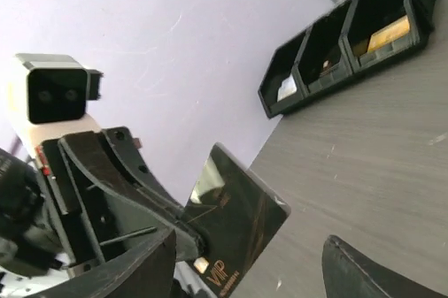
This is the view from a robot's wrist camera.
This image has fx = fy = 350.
Would you say the dark card is less than 80 mm from the gripper's fingertips? (Y/N)
Answer: Y
